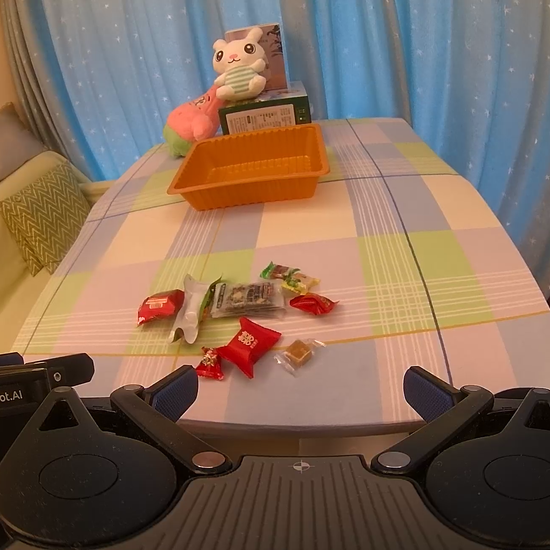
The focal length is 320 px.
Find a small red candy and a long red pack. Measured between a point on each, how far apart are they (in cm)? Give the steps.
Small red candy: pixel (210, 362), depth ≈ 31.3 cm
Long red pack: pixel (159, 305), depth ≈ 34.7 cm
Gap across the image ≈ 9.2 cm
Depth gap = 34.7 - 31.3 = 3.4 cm
Total distance = √(gap across the image² + depth gap²) = √(9.2² + 3.4²) = 9.8 cm
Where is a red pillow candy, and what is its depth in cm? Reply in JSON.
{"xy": [248, 345], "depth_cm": 31.1}
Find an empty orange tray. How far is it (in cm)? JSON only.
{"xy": [253, 169], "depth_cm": 62.8}
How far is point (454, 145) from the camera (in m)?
0.885
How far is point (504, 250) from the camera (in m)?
0.398
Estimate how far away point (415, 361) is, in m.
0.305
